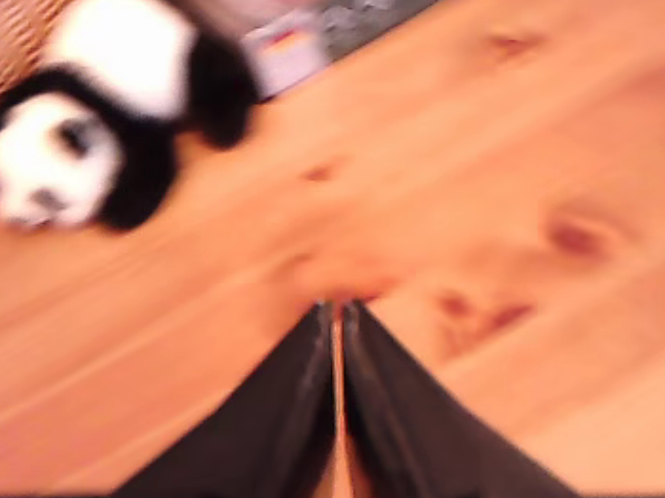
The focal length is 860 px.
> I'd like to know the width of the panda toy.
9.8 cm
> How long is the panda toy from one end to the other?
14.7 cm
